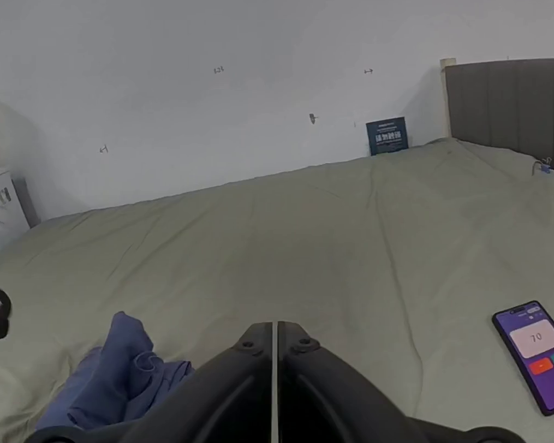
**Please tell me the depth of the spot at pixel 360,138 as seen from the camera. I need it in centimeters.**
It's roughly 126.8 cm from the lens.

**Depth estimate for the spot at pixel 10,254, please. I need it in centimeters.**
Its depth is about 93.8 cm.

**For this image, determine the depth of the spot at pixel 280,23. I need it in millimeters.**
Roughly 1087 mm.

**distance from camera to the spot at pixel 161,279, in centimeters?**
It's roughly 61.1 cm from the lens.

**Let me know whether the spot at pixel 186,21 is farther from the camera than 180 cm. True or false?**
False

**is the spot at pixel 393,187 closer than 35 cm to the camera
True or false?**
False

